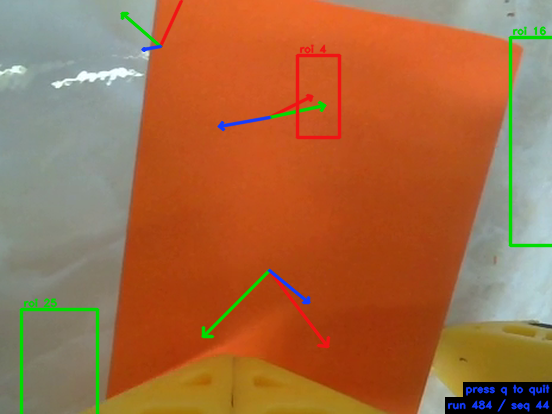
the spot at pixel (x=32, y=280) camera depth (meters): 0.074
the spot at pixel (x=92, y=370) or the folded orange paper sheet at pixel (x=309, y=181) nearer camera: spot at pixel (x=92, y=370)
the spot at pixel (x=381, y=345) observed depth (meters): 0.150
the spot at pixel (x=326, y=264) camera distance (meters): 0.123
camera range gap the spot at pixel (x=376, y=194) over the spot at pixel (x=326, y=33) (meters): 0.027
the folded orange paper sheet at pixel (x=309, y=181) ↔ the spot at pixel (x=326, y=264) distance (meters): 0.025
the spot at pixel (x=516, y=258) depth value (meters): 0.204
